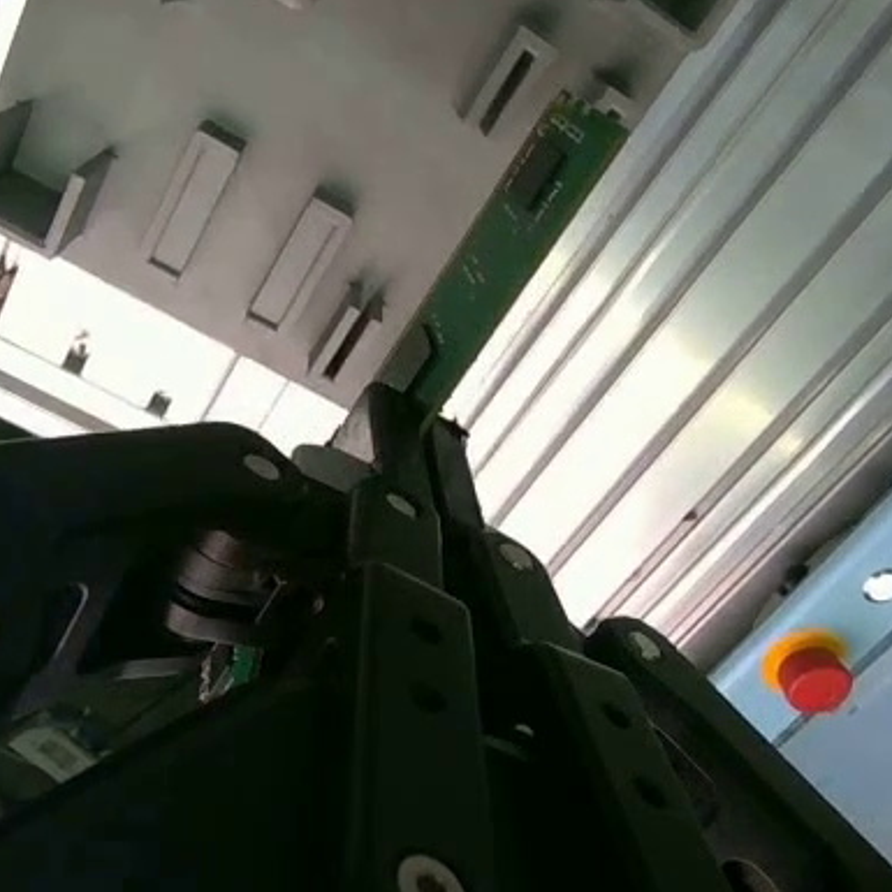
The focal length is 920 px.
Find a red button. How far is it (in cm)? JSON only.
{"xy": [816, 682], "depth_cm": 39.9}
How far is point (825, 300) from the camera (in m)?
0.371
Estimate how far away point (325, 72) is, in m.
0.324
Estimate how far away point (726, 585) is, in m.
0.449
